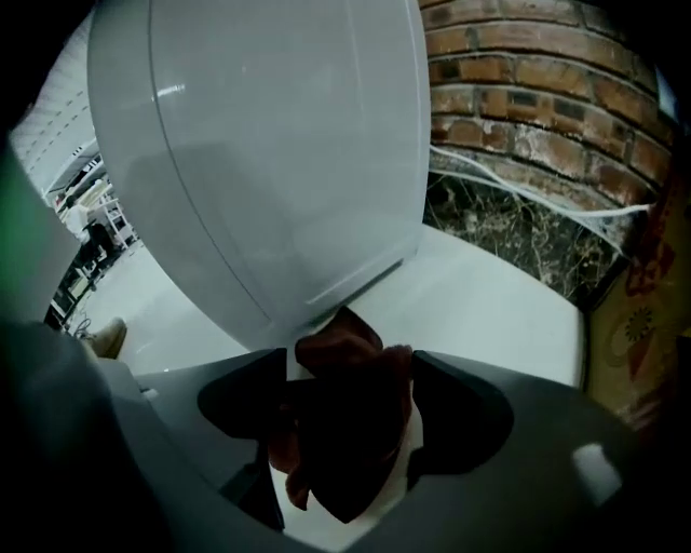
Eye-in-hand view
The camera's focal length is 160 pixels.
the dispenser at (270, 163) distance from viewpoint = 82 mm
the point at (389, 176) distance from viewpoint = 144 mm
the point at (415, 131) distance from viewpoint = 133 mm
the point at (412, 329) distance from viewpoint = 173 mm
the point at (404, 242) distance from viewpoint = 219 mm
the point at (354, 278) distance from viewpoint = 185 mm
